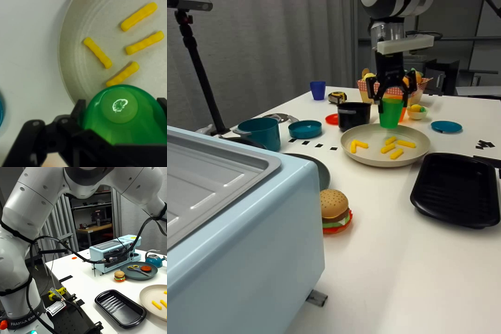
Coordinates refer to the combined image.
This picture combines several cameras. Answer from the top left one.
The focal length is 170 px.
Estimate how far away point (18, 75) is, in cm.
26.7
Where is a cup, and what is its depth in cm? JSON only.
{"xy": [135, 129], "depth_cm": 13.7}
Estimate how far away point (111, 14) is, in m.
0.238
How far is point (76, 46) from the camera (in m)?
0.242
